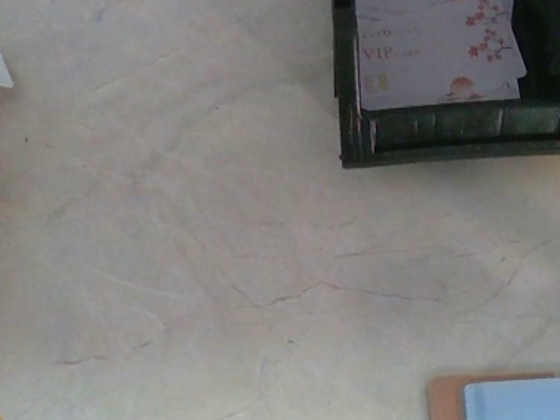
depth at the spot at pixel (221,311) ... 29.4 centimeters
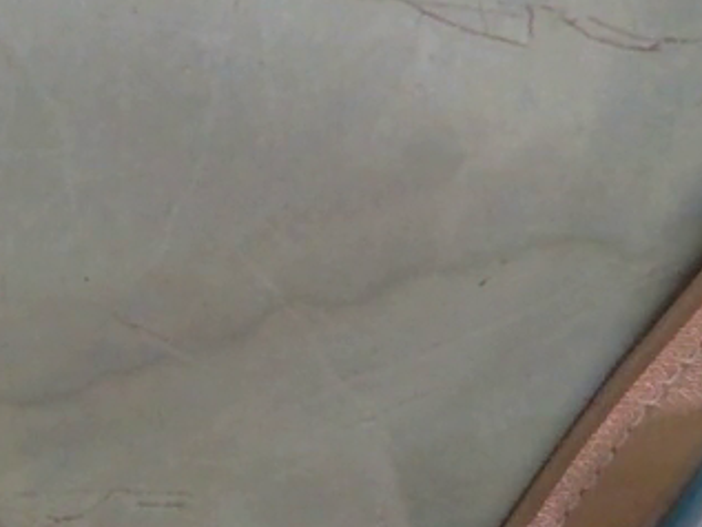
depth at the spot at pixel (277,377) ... 8.4 centimeters
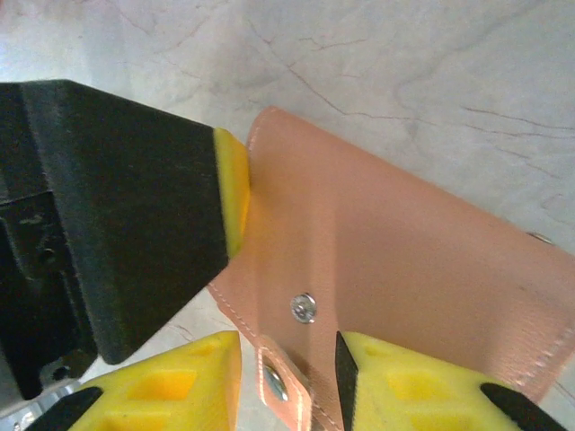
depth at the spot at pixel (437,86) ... 9.9 centimeters
